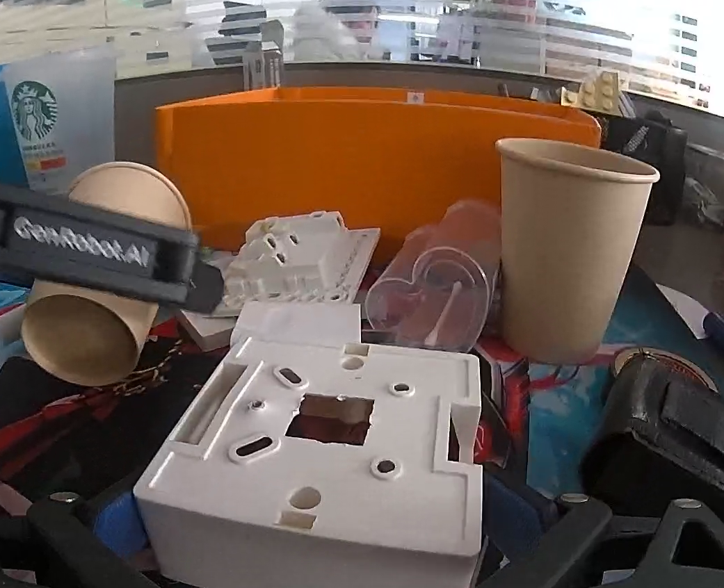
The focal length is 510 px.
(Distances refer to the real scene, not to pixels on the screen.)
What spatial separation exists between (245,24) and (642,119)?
0.49 meters

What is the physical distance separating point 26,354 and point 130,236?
0.16 meters

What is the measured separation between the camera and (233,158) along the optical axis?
0.32 m

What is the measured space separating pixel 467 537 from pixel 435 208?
221 millimetres

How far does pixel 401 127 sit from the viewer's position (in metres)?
0.28

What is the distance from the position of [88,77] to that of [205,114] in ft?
0.96

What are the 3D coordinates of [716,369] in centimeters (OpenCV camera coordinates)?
(19.1, 3.4, 22.8)

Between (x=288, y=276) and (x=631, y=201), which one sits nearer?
(x=631, y=201)

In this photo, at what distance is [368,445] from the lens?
4.40 inches

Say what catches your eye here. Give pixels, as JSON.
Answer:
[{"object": "white mounting box", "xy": [330, 441]}]

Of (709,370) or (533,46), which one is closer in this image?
(709,370)

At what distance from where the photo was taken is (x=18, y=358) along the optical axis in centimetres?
22.2

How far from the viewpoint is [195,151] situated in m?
0.32

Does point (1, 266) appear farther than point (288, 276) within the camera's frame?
No

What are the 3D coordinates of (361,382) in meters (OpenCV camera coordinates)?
(0.000, 0.023, 0.133)

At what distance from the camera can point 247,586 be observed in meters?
0.10

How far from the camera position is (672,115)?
0.51 meters

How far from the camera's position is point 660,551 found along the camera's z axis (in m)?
0.06
